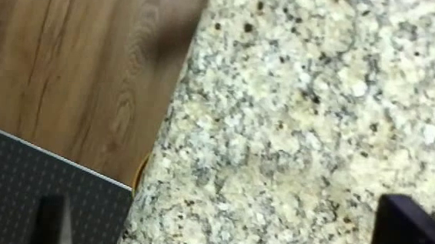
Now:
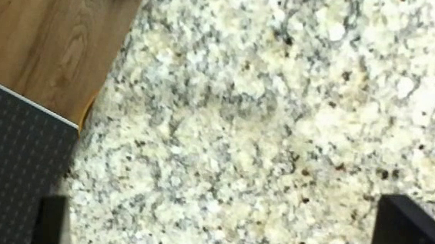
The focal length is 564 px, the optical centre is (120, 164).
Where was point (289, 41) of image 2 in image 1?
[317, 100]
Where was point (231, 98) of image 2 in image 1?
[269, 156]
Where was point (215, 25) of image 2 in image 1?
[247, 91]
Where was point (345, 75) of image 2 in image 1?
[372, 126]
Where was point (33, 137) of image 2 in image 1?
[89, 201]
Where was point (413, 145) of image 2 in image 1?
out of view
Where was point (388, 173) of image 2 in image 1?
hidden
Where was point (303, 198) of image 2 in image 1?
out of view
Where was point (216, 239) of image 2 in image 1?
out of view
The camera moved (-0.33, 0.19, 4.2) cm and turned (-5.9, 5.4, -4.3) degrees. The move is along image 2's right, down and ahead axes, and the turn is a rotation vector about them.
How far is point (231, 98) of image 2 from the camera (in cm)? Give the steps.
Match in image 1: (269, 156)
Lens distortion: small
Corrected for the turn = (269, 156) rotated by (5.9, -5.4, 4.3) degrees = (216, 107)
Parallax in x = 216 - 231 = -15 px
Pixels from centre = 216 - 120 = 96 px
Depth = (focal length * move right - pixels from centre * move ahead) / parallax = (564 * (-0.33) - 96 * 4.2) / (-15) = (-186.12 - 403.2) / (-15) = -589.32 / (-15) = 39.3 cm
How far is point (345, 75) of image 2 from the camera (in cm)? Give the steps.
Match in image 1: (372, 126)
Lens distortion: small
Corrected for the turn = (372, 126) rotated by (5.9, -5.4, 4.3) degrees = (317, 86)
Parallax in x = 317 - 345 = -28 px
Pixels from centre = 317 - 120 = 197 px
Depth = (focal length * move right - pixels from centre * move ahead) / parallax = (564 * (-0.33) - 197 * 4.2) / (-28) = (-186.12 - 827.4) / (-28) = -1013.52 / (-28) = 36.2 cm
